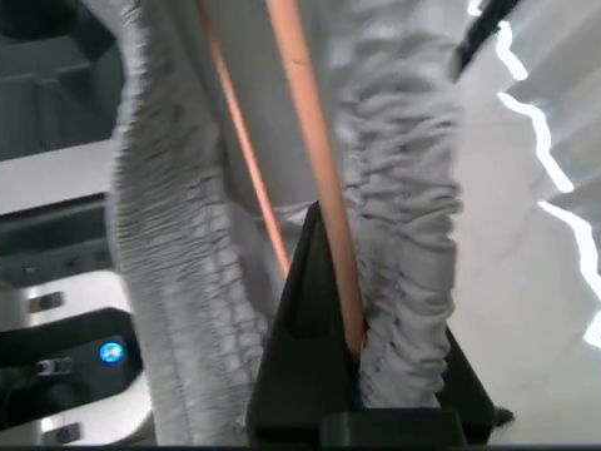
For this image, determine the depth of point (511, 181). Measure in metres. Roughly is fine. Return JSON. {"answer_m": 1.3}
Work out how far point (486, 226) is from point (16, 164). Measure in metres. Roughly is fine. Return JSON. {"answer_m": 1.2}
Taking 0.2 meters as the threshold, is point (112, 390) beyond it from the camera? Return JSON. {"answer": true}
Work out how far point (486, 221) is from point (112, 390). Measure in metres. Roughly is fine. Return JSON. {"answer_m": 1.1}
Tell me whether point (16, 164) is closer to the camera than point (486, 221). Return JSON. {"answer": true}
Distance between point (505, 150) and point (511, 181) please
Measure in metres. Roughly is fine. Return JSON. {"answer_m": 0.1}
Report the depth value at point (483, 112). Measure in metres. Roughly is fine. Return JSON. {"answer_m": 1.3}
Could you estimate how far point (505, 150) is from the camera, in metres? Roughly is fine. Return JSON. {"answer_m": 1.3}
